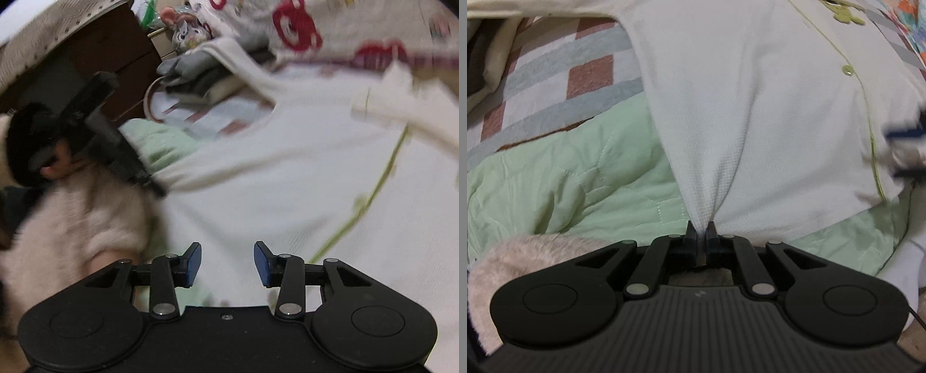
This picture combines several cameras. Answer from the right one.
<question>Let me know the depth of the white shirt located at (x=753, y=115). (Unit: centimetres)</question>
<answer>20.1 centimetres</answer>
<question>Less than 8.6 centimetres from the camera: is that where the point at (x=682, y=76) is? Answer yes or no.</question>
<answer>No</answer>
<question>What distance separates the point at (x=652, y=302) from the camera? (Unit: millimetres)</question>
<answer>56 millimetres</answer>
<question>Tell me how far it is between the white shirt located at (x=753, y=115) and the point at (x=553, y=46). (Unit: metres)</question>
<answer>0.349 metres</answer>
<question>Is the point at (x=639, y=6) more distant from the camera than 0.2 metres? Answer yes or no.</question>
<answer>Yes</answer>
